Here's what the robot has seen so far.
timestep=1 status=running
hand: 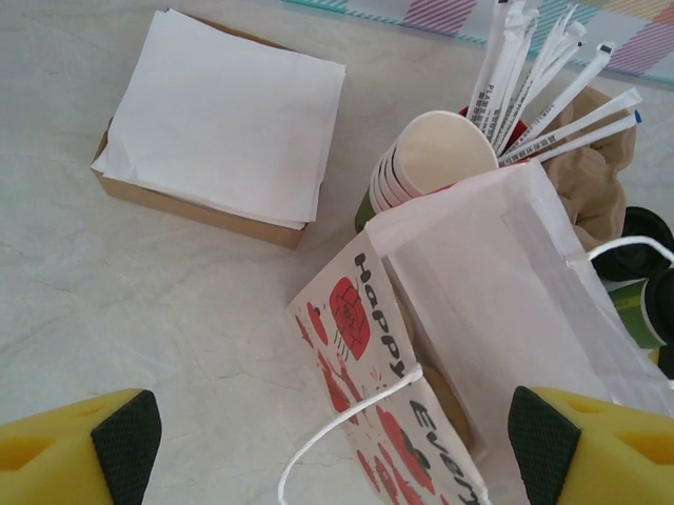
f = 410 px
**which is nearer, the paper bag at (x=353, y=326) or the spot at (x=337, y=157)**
the paper bag at (x=353, y=326)

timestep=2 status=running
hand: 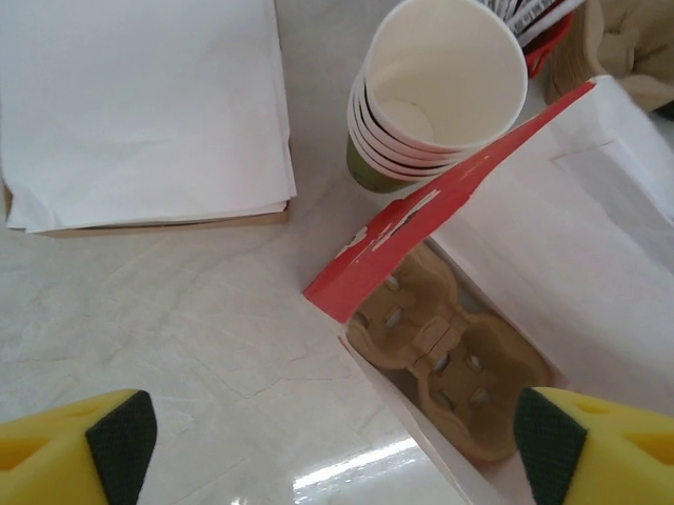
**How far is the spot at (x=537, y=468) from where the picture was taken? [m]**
0.085 m

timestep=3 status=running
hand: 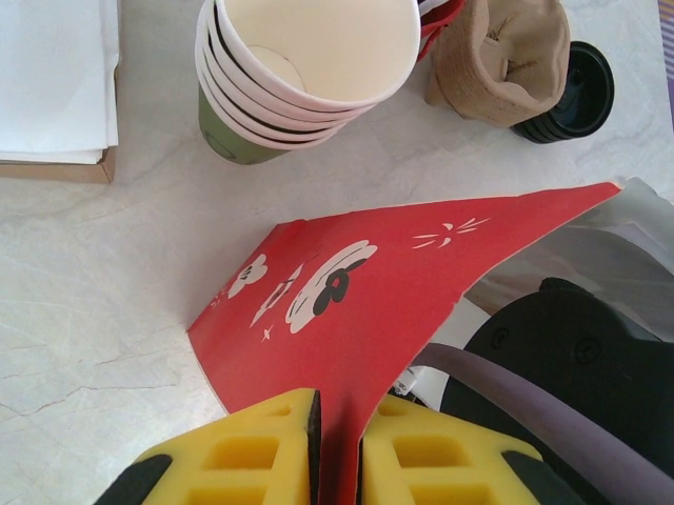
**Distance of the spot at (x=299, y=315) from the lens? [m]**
0.147 m

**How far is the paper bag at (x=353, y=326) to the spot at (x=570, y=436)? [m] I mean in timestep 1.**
0.180 m

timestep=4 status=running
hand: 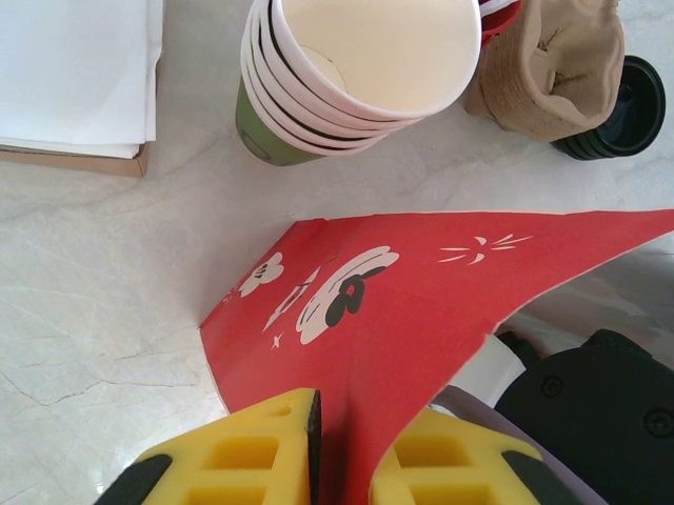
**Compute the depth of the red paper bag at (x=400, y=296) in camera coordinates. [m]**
0.096 m

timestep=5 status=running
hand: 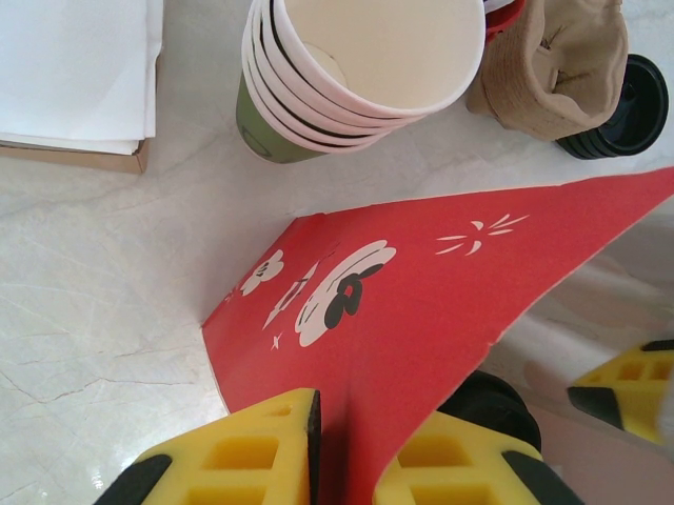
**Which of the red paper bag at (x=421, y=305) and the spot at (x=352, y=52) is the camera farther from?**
the spot at (x=352, y=52)

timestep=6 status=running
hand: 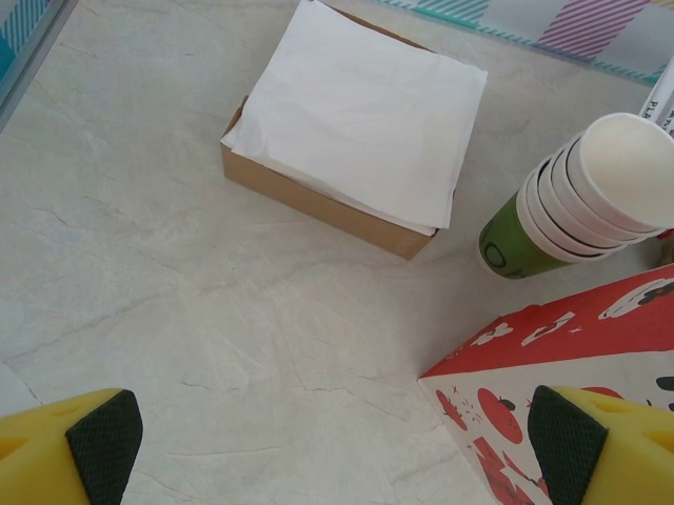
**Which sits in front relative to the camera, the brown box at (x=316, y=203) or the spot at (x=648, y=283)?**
the spot at (x=648, y=283)

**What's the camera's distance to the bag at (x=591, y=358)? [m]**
0.177 m

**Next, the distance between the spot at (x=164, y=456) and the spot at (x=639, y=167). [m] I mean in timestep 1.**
0.739 m

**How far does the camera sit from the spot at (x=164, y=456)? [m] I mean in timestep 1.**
0.374 m

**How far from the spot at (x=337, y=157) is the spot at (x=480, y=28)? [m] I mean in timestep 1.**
0.327 m

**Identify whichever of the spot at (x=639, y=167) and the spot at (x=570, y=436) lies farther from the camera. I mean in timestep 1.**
the spot at (x=639, y=167)

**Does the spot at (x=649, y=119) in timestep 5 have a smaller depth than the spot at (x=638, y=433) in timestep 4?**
no

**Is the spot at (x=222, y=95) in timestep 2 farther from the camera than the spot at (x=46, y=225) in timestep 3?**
yes

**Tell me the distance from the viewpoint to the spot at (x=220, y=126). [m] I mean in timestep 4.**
0.300 m

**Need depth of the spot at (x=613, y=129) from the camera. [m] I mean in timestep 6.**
0.289 m

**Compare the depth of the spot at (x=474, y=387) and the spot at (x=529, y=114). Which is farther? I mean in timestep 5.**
the spot at (x=529, y=114)

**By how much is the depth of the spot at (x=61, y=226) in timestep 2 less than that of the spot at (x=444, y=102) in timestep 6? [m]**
0.116 m

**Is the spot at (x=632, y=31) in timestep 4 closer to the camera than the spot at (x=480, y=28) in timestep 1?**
yes

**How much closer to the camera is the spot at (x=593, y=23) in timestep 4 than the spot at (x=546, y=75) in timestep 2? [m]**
0.081 m

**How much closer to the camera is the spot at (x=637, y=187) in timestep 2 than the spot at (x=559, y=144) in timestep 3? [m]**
0.327 m

